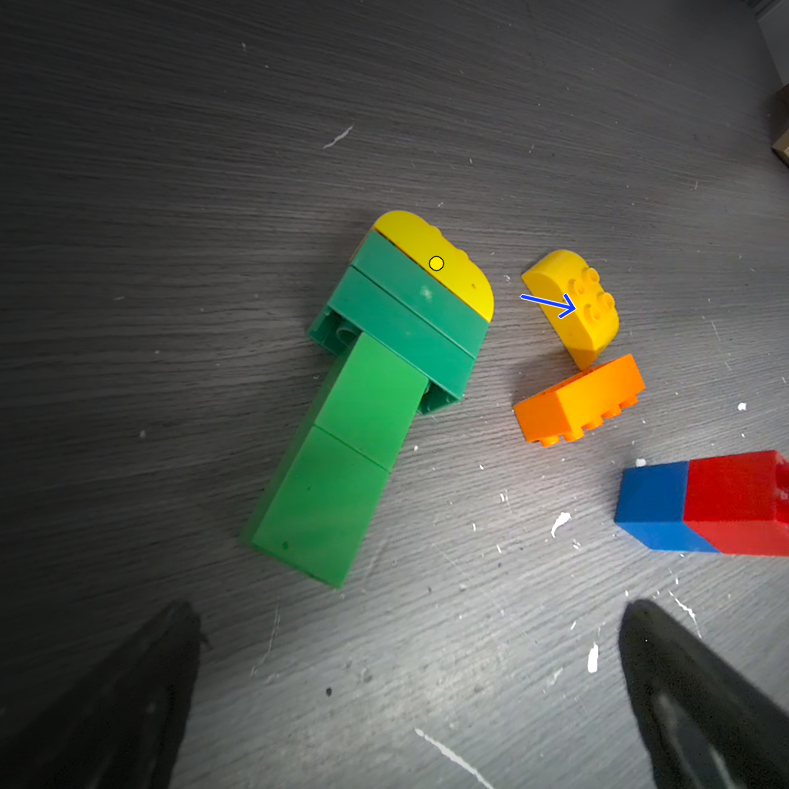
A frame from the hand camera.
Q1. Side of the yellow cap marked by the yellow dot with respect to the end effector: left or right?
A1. right

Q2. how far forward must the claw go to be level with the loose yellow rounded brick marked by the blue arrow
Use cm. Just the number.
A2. 16.7

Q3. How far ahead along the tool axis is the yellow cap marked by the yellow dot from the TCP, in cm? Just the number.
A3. 12.2

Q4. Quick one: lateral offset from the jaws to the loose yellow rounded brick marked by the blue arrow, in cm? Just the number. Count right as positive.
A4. 9.2

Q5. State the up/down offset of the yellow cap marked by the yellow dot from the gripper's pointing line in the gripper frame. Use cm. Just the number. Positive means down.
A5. -4.5

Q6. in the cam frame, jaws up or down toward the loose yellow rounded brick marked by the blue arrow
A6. up

